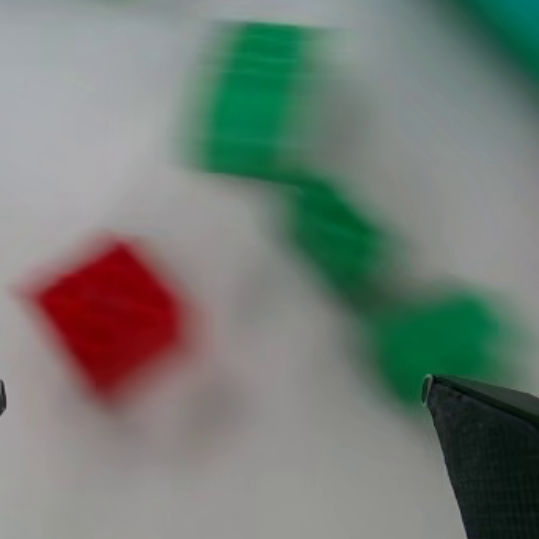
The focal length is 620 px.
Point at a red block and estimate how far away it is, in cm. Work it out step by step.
Position in the image: (112, 313)
Edges: (77, 264), (150, 366)
Size in pixels = √((150 - 77)² + (366 - 264)²) = 125 px
True size ≈ 3.3 cm
Distance = focal length · true size / size in pixels = 620 · 3.3 / 125 = 16.4 cm
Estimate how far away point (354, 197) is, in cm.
18.8
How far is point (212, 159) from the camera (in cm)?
19.7
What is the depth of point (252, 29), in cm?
20.8
